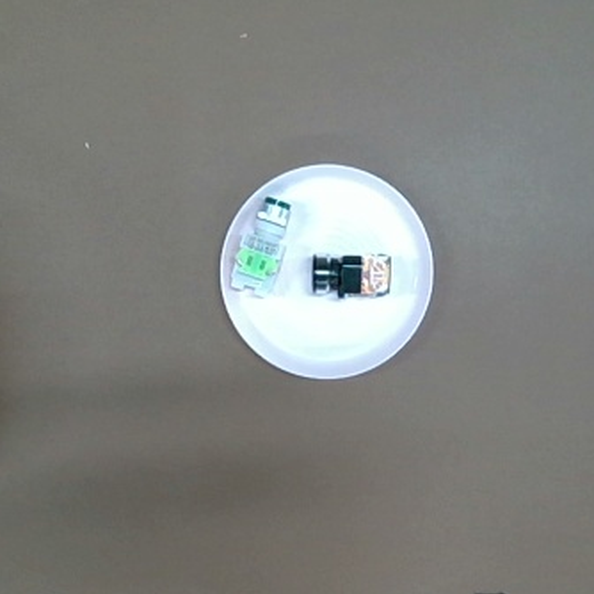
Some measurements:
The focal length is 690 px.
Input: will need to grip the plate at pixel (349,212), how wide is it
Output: About 18.2 centimetres
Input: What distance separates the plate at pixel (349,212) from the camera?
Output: About 59.9 centimetres
